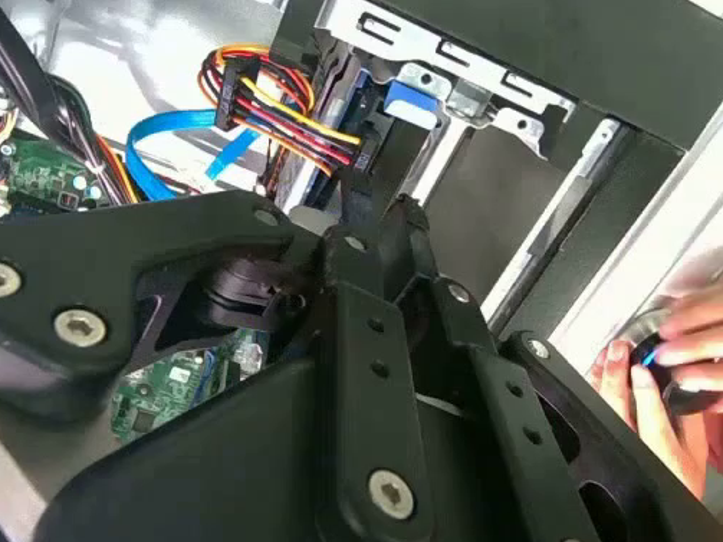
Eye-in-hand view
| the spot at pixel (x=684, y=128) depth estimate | 5.8 in |
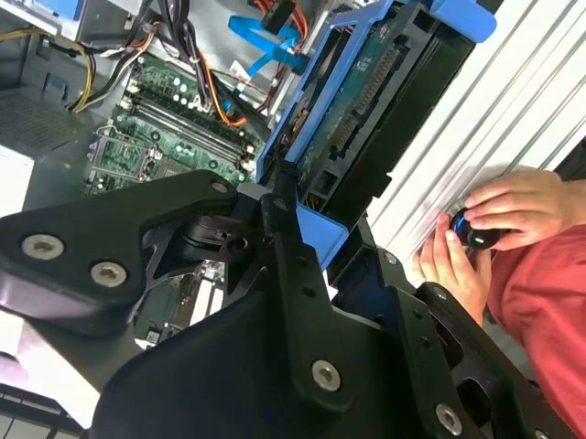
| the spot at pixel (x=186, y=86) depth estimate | 16.0 in |
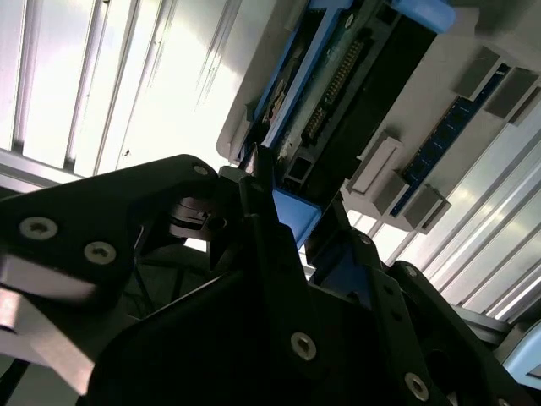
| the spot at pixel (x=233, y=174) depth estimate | 4.8 in |
